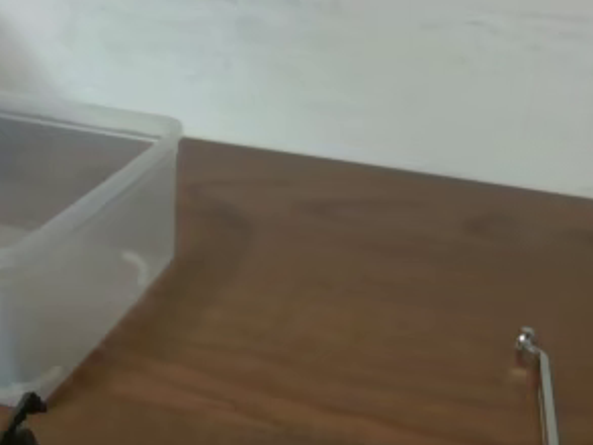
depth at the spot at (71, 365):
36.6 centimeters.
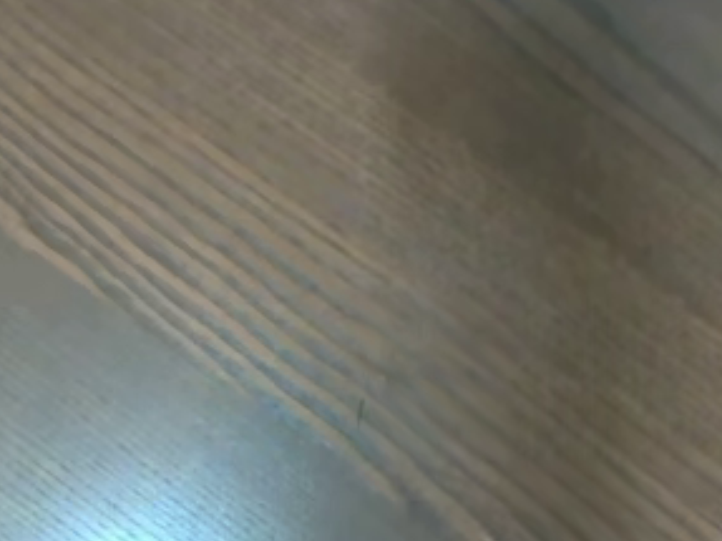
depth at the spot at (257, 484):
34.5 centimeters.
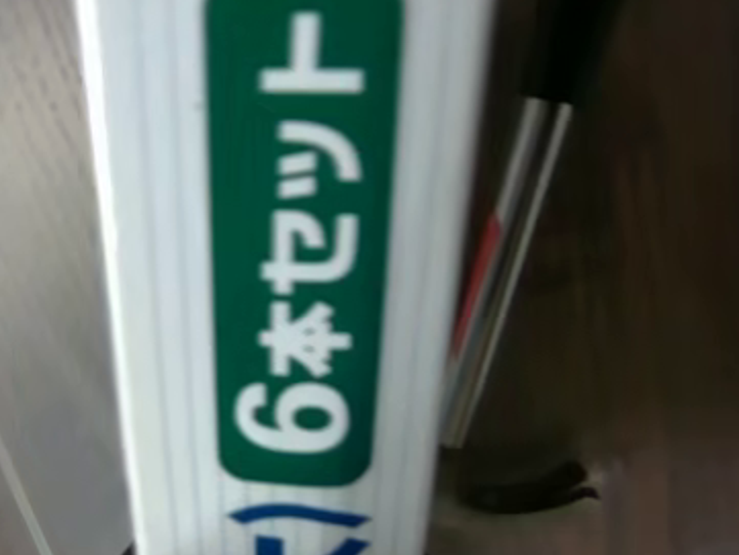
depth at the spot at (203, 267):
5.1 centimeters.
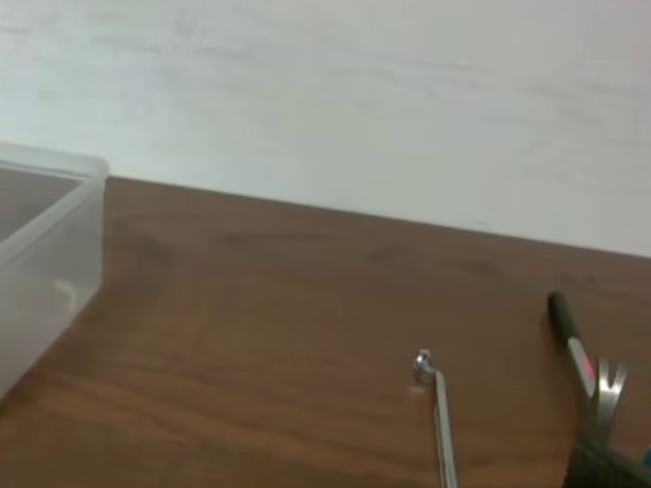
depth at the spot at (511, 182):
60.2 centimeters.
